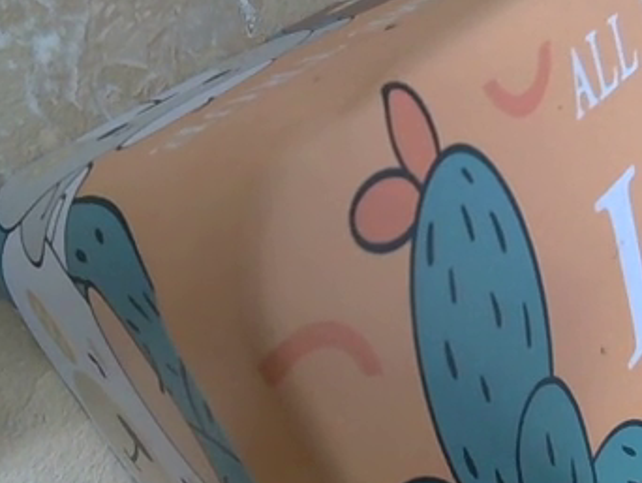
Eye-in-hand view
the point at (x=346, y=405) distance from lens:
6.4 cm
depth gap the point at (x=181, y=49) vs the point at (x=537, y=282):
5.1 cm
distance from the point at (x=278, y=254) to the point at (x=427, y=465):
2.6 cm
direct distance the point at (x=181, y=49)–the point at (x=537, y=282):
7.9 cm
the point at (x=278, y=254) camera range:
6.1 cm
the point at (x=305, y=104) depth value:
6.8 cm
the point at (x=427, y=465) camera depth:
6.8 cm
